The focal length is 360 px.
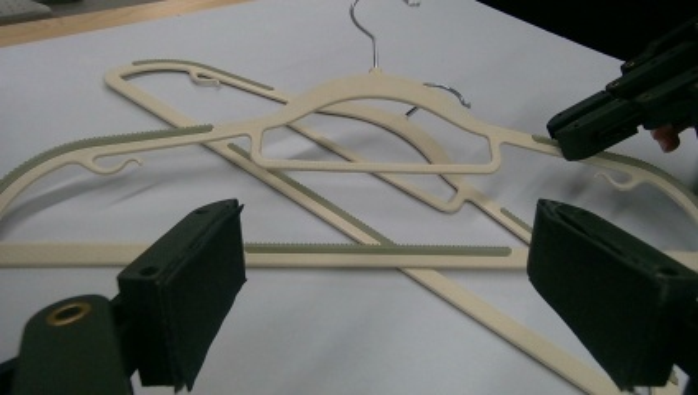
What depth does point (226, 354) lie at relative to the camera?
6.23 inches

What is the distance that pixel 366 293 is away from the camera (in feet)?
0.61

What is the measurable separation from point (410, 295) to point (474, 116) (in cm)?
19.5

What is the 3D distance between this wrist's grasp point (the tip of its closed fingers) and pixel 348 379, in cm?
8.6

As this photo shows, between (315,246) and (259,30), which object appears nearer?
(315,246)

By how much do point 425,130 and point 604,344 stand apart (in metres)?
0.24

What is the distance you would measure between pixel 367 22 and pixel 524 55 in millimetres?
189

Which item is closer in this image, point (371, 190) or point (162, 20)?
point (371, 190)

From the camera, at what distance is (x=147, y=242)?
19.1 centimetres

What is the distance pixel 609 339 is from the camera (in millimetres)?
72

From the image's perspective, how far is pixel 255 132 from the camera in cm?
23.0

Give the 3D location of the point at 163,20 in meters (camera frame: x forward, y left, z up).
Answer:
(0.366, 0.192, 0.183)

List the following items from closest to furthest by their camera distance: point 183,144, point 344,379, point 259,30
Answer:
point 344,379 → point 183,144 → point 259,30

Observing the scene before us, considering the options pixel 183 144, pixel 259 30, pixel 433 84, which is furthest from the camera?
pixel 259 30

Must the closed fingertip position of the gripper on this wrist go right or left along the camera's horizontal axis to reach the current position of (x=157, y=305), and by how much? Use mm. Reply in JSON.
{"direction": "left", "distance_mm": 43}

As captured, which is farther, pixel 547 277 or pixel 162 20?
pixel 162 20

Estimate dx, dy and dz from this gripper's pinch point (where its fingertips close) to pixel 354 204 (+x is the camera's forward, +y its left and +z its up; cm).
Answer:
(11.5, 0.6, 0.3)

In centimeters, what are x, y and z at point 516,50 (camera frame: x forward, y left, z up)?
(42.5, -19.9, 17.7)

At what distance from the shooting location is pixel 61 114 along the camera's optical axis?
0.825ft

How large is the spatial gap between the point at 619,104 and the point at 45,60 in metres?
0.42

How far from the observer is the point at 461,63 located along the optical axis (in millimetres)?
383

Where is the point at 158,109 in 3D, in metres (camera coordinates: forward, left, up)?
(0.263, 0.141, 0.065)

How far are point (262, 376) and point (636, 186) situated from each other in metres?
0.30

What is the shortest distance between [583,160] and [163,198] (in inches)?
10.57

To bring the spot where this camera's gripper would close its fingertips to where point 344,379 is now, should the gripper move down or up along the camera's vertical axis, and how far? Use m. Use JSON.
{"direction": "down", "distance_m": 0.073}

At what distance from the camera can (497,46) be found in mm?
426

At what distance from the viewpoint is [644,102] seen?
0.645 ft
